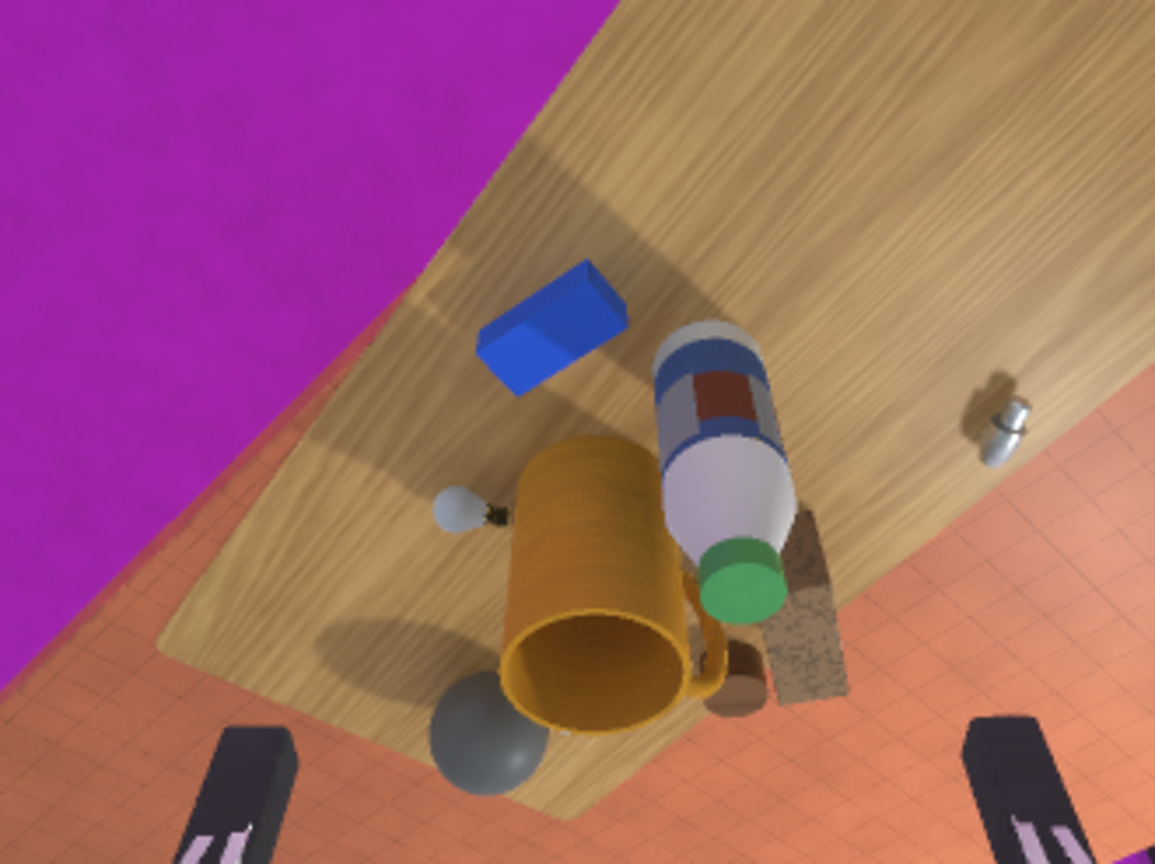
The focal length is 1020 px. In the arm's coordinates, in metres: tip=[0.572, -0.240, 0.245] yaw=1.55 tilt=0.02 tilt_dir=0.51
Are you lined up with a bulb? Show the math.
Bulb: pixel (467, 512)
Where the gripper would land: (609, 65)
Offset right in the image ≈ -0.073 m
Offset up in the image ≈ -0.207 m
Image right, in the arm's axes = (cos(yaw), sin(yaw)) = (cos(1.55), sin(1.55)) = (0.021, 1.000)
Image up, in the arm's axes = (-sin(yaw), cos(yaw)) = (-1.000, 0.021)
Move = offset right × image right + offset up × image up = -0.073 × (0.021, 1.000) + (-0.207) × (-1.000, 0.021) = (0.205, -0.077) m
Target = tip + move = (0.572, -0.240) + (0.205, -0.077) = (0.777, -0.317) m
Length of the move = √(0.205² + (-0.077)²) = 0.219 m
Lined up (within 0.02 m)? 0.219 ≥ 0.02, so no
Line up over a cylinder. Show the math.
Cylinder: pixel (740, 683)
Where the gripper would land: (609, 65)
Offset right in the image ≈ 0.066 m
Offset up in the image ≈ -0.331 m
Image right, in the arm's axes = (cos(yaw), sin(yaw)) = (cos(1.55), sin(1.55)) = (0.021, 1.000)
Image up, in the arm's axes = (-sin(yaw), cos(yaw)) = (-1.000, 0.021)
Move = offset right × image right + offset up × image up = 0.066 × (0.021, 1.000) + (-0.331) × (-1.000, 0.021) = (0.332, 0.059) m
Target = tip + move = (0.572, -0.240) + (0.332, 0.059) = (0.904, -0.181) m
Length of the move = √(0.332² + 0.059²) = 0.337 m
Already lined up (within 0.02 m)? 0.337 ≥ 0.02, so no
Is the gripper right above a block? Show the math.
Block: pixel (551, 327)
Where the gripper would land: (609, 65)
Offset right in the image ≈ -0.027 m
Offset up in the image ≈ -0.104 m
Image right, in the arm's axes = (cos(yaw), sin(yaw)) = (cos(1.55), sin(1.55)) = (0.021, 1.000)
Image up, in the arm's axes = (-sin(yaw), cos(yaw)) = (-1.000, 0.021)
Move = offset right × image right + offset up × image up = -0.027 × (0.021, 1.000) + (-0.104) × (-1.000, 0.021) = (0.103, -0.029) m
Target = tip + move = (0.572, -0.240) + (0.103, -0.029) = (0.675, -0.269) m
Length of the move = √(0.103² + (-0.029)²) = 0.107 m
Lined up (within 0.02 m)? 0.107 ≥ 0.02, so no
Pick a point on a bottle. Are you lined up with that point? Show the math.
Bottle: pixel (722, 466)
Where the gripper would land: (609, 65)
Offset right in the image ≈ 0.038 m
Offset up in the image ≈ -0.114 m
Image right, in the arm's axes = (cos(yaw), sin(yaw)) = (cos(1.55), sin(1.55)) = (0.021, 1.000)
Image up, in the arm's axes = (-sin(yaw), cos(yaw)) = (-1.000, 0.021)
Move = offset right × image right + offset up × image up = 0.038 × (0.021, 1.000) + (-0.114) × (-1.000, 0.021) = (0.115, 0.036) m
Target = tip + move = (0.572, -0.240) + (0.115, 0.036) = (0.687, -0.204) m
Length of the move = √(0.115² + 0.036²) = 0.121 m
Lined up (within 0.02 m)? 0.121 ≥ 0.02, so no
